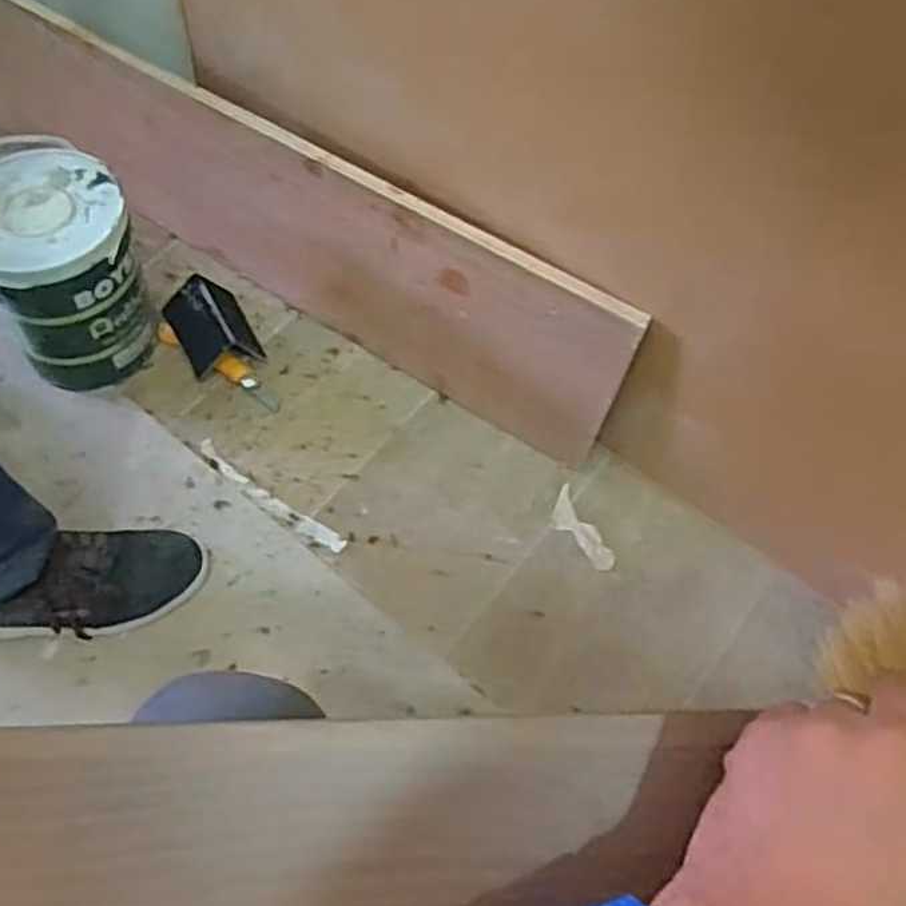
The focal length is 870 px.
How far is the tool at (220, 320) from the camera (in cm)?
102.6
